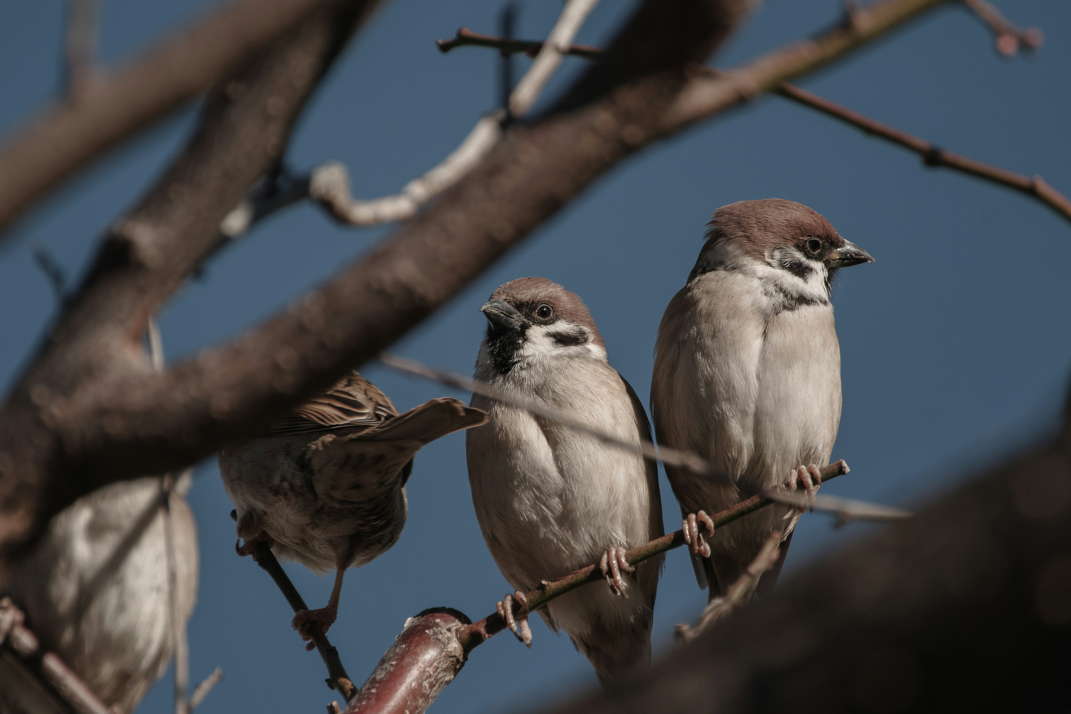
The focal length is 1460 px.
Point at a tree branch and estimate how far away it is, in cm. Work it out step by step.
Position in the image: (312, 627)
Endpoints: (258, 543), (352, 698)
Size in pixels = √((352 − 258)² + (698 − 543)²) = 181 px
Real size ≈ 4.0 cm
Depth = focal length × real size ÷ size in pixels = 1460 × 4.0 ÷ 181 = 32.3 cm
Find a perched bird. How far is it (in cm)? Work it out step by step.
Position in the image: (566, 473)
Endpoints: (524, 277), (610, 682)
Size in pixels = √((610 − 524)² + (682 − 277)²) = 414 px
Real size ≈ 10.2 cm
Depth = focal length × real size ÷ size in pixels = 1460 × 10.2 ÷ 414 = 36.0 cm
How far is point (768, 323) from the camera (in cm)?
36.6
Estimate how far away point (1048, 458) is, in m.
0.17
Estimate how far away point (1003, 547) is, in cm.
17.1
